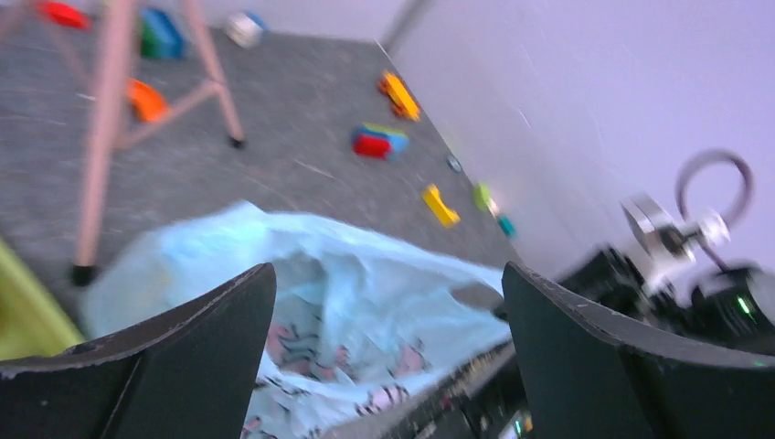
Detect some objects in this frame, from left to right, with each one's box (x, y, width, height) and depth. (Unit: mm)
- yellow-green plastic bin: [0, 239, 84, 121], 334 mm
- pink metal stand: [0, 0, 245, 286], 296 mm
- orange plastic toy: [128, 79, 39, 43], 519 mm
- blue and green toy: [140, 7, 46, 52], 564 mm
- white and blue ball: [224, 12, 43, 36], 673 mm
- blue and green toy: [352, 123, 57, 37], 749 mm
- red toy: [353, 134, 38, 25], 721 mm
- red and blue toy: [353, 123, 56, 37], 712 mm
- yellow toy truck: [377, 71, 43, 51], 840 mm
- yellow toy block: [422, 185, 38, 43], 755 mm

